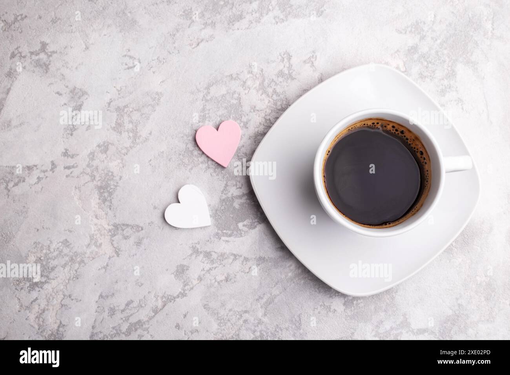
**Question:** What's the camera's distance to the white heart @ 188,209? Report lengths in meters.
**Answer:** Maybe 0.400 meters.

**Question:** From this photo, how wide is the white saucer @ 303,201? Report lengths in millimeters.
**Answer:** It's about 140 millimeters across.

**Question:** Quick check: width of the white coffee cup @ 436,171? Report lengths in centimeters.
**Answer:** 9.0 centimeters or so.

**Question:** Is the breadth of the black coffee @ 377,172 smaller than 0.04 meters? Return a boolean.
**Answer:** false

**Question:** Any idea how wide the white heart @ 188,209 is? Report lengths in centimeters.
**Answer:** Approximately 3.0 centimeters.

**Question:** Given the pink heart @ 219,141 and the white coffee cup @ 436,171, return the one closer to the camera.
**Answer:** The white coffee cup is the nearer one.

